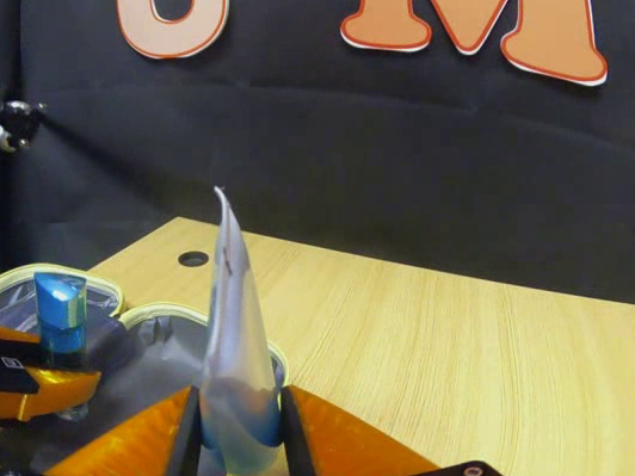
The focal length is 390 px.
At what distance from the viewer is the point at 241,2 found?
0.470 m

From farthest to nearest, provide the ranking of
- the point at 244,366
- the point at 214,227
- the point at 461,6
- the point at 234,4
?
the point at 214,227, the point at 234,4, the point at 461,6, the point at 244,366

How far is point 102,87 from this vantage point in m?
0.630

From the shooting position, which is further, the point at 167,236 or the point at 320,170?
the point at 167,236

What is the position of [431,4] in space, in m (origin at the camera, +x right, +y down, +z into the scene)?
(0.167, -0.332, 0.395)

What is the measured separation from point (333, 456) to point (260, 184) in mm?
590

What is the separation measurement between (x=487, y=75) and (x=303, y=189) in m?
0.355

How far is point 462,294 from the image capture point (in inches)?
23.16

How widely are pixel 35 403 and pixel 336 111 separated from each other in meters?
0.528

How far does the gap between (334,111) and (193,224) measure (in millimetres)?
406

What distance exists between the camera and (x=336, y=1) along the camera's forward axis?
1.424 ft

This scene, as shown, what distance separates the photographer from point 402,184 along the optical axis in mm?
567

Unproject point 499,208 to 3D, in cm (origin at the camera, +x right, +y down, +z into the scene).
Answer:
(27.7, -4.7, 53.3)

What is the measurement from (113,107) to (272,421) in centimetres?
75.0

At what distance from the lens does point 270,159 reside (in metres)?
0.613

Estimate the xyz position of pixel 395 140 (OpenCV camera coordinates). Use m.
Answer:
(0.116, -0.155, 0.527)

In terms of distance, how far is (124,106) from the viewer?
64.1 centimetres

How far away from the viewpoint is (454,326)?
0.521 m

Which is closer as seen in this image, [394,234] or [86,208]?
[394,234]

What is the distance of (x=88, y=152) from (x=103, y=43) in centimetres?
29.1

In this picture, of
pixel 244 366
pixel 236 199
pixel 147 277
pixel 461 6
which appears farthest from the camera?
pixel 236 199

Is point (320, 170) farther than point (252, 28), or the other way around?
point (320, 170)

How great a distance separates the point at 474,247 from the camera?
58.9 centimetres
